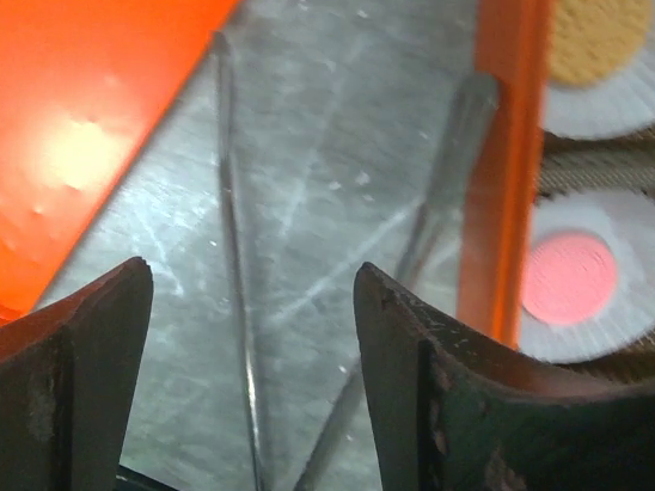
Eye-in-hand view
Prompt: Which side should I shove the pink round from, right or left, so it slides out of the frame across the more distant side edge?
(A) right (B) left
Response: (A) right

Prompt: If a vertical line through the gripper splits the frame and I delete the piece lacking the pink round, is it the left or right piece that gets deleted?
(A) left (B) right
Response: (A) left

